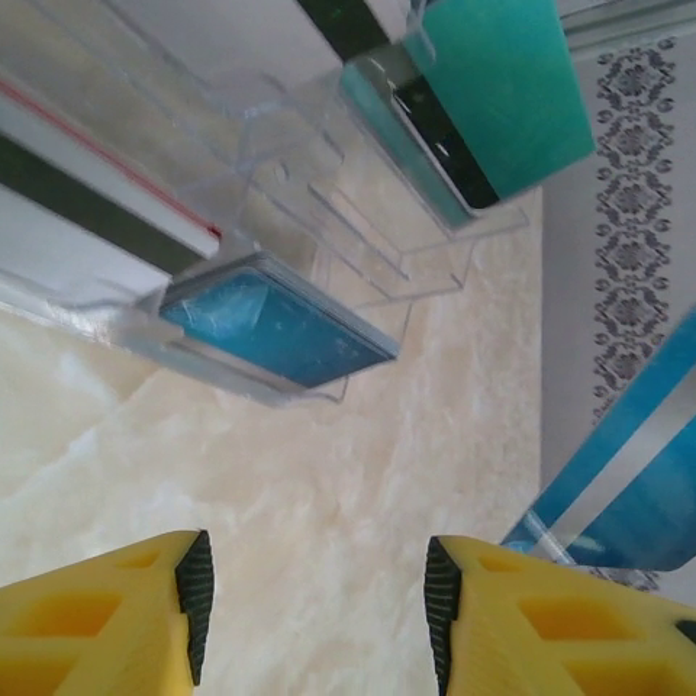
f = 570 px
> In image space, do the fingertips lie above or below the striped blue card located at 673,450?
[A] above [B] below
B
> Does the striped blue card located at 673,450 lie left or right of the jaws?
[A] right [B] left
A
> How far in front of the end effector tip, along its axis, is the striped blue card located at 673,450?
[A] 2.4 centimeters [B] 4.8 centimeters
A
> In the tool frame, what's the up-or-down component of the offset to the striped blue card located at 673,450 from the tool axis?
up by 0.5 centimeters
